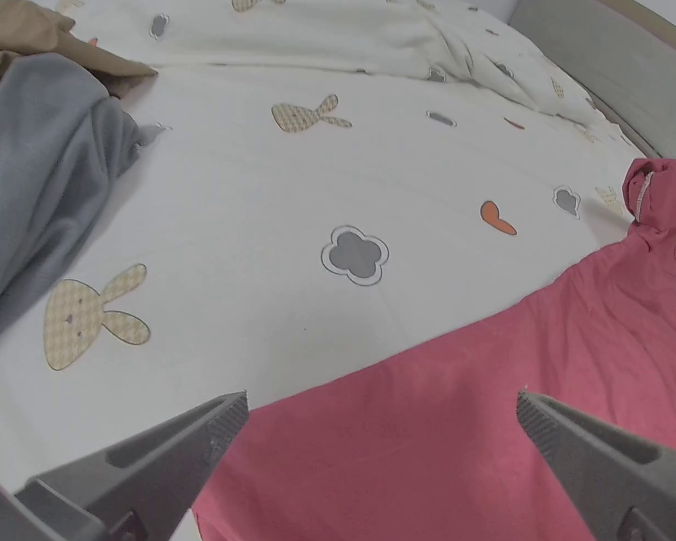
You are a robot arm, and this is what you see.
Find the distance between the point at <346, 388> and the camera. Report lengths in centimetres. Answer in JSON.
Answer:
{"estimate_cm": 14.6}
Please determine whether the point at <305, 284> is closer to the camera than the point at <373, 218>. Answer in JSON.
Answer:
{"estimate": true}
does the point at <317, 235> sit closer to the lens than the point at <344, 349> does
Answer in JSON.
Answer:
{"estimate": false}
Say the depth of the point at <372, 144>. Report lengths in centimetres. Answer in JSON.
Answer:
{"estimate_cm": 26.8}
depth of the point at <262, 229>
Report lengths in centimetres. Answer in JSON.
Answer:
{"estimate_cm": 19.7}
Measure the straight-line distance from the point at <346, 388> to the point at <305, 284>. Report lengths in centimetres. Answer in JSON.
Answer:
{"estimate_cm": 6.8}
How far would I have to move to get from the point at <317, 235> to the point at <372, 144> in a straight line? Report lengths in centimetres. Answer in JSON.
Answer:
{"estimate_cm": 13.0}
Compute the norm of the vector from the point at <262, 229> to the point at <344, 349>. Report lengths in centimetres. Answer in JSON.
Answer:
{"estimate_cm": 9.9}
